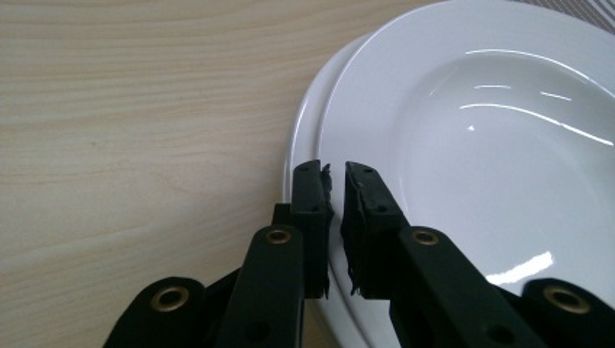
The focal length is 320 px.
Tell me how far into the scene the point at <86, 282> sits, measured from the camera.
Approximately 124 mm.

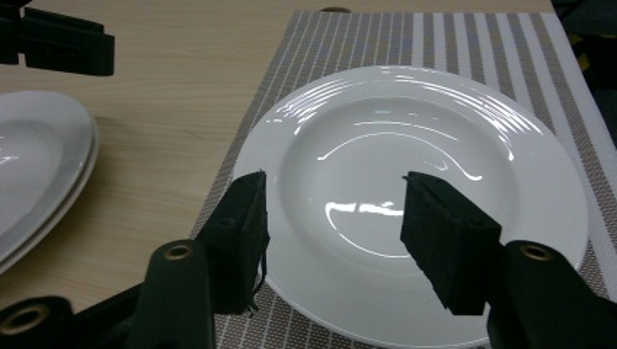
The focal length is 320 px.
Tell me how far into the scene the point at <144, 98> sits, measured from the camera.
Approximately 345 mm.

